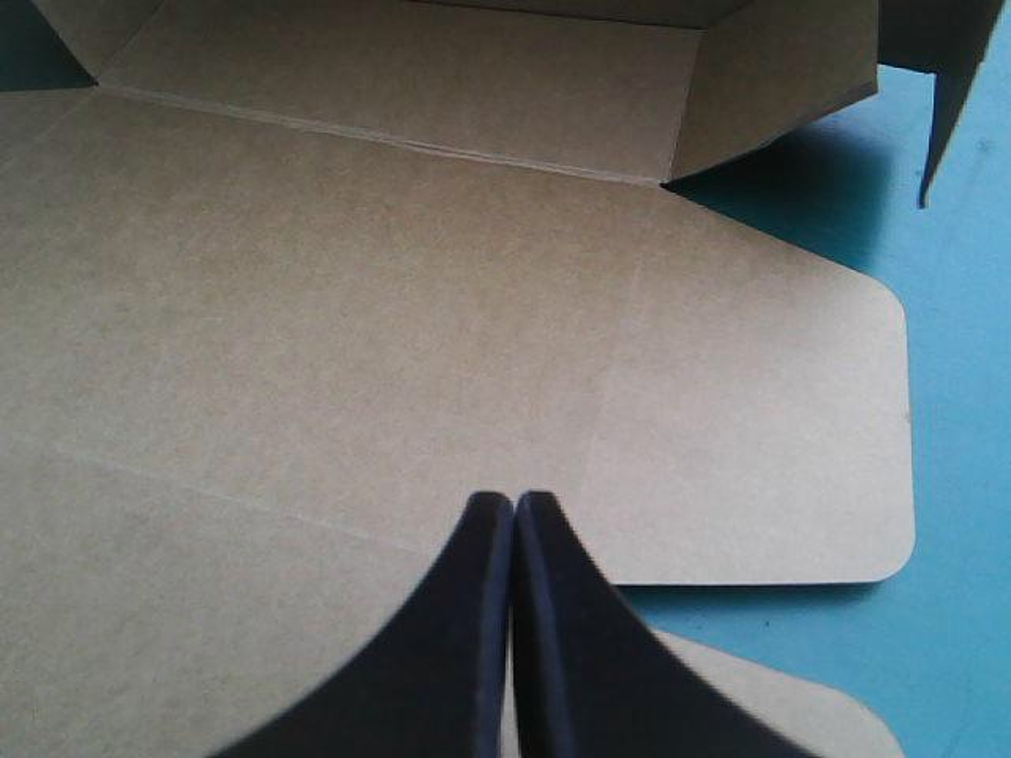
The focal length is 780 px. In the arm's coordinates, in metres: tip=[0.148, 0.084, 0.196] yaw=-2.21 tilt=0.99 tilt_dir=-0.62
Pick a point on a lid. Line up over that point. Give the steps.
Lid: pixel (394, 318)
Going straight down, the gripper lands at: (513, 706)
Error right in the image ≈ -0.045 m
Error up in the image ≈ 0.132 m
Image right, in the arm's axes = (cos(yaw), sin(yaw)) = (cos(-2.21), sin(-2.21)) = (-0.597, -0.803)
Image up, in the arm's axes = (-sin(yaw), cos(yaw)) = (0.803, -0.597)
Move = error right × image right + error up × image up = -0.045 × (-0.597, -0.803) + 0.132 × (0.803, -0.597) = (0.133, -0.043) m
New position = tip + move = (0.148, 0.084) + (0.133, -0.043) = (0.281, 0.041) m
Distance to move = √(0.133² + (-0.043)²) = 0.140 m
Already lined up (within 0.02 m)? 0.140 ≥ 0.02, so no
